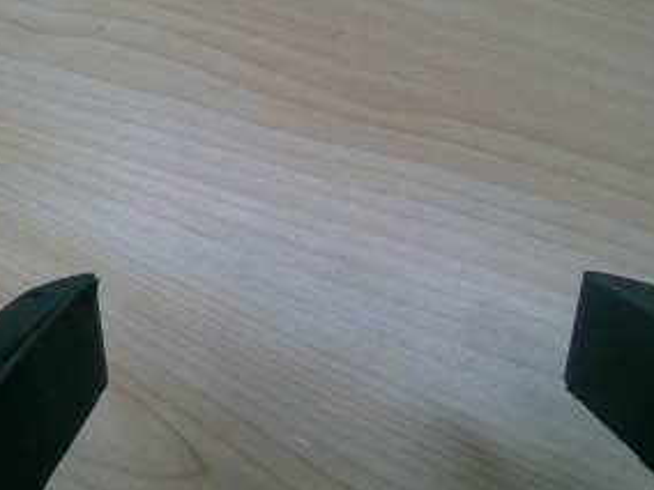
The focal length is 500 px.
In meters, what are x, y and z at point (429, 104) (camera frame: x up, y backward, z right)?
(0.047, -0.171, 0.034)

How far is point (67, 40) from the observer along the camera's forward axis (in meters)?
0.180

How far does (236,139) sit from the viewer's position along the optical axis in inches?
6.24

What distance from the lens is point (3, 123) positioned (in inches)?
6.18

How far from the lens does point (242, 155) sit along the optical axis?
15.5 centimetres

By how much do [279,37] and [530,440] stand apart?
0.503ft

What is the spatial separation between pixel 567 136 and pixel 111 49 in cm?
16.0

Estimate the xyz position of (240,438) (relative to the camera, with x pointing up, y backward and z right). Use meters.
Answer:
(-0.044, -0.112, -0.020)

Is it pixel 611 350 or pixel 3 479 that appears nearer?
pixel 3 479

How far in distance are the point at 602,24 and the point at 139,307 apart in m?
0.194

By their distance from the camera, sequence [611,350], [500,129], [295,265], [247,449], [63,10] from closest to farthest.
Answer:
1. [611,350]
2. [247,449]
3. [295,265]
4. [500,129]
5. [63,10]

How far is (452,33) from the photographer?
7.52 inches

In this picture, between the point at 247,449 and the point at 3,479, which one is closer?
the point at 3,479

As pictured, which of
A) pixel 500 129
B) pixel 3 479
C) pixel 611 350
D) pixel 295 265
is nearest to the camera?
pixel 3 479

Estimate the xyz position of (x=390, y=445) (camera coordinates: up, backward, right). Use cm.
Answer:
(-4.5, -11.4, 1.4)

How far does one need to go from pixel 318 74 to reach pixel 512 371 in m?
0.114

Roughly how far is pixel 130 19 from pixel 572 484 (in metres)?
0.204

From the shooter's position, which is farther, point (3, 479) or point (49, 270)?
point (49, 270)

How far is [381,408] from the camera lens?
11.8cm

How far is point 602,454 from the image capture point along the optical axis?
0.380 feet

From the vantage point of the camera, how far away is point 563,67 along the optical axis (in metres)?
0.183

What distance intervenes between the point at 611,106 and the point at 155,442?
0.173 m

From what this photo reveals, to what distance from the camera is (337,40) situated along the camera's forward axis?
0.186 meters
